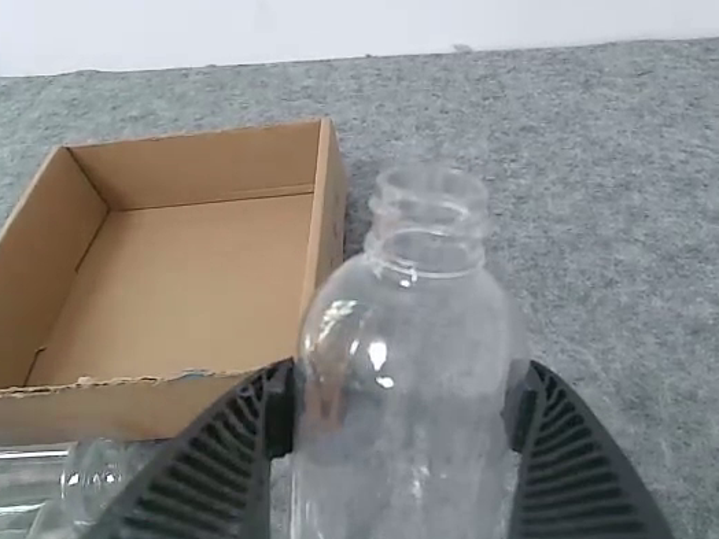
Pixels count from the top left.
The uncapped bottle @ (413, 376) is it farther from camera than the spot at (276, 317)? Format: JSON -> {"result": false}
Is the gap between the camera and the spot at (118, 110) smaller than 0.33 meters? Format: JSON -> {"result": false}
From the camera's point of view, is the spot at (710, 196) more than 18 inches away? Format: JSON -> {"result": false}
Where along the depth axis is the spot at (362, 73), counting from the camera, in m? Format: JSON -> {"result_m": 0.44}
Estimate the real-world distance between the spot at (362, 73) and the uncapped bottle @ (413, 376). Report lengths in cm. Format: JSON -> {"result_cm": 36}
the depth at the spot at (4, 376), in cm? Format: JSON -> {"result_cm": 29}
